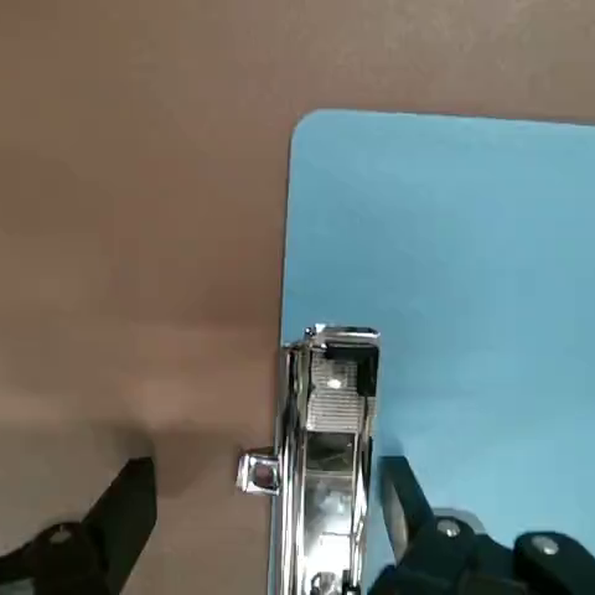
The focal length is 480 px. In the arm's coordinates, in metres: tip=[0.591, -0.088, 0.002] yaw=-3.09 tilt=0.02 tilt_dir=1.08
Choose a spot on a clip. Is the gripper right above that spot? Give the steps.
Clip: pixel (329, 466)
Where the gripper would land: (272, 467)
Error right in the picture ≈ 0.018 m
Error up in the picture ≈ 0.005 m
Picture right, in the arm's axes = (cos(yaw), sin(yaw)) = (cos(-3.09), sin(-3.09)) = (-0.999, -0.052)
Picture up, in the arm's axes = (-sin(yaw), cos(yaw)) = (0.052, -0.999)
Move = error right · picture right + error up · picture up = 0.018 · (-0.999, -0.052) + 0.005 · (0.052, -0.999) = (-0.018, -0.006) m
Target = tip + move = (0.591, -0.088) + (-0.018, -0.006) = (0.573, -0.094) m
Length of the move = √((-0.018)² + (-0.006)²) = 0.019 m
Lined up (within 0.02 m)? 0.019 < 0.02, so yes
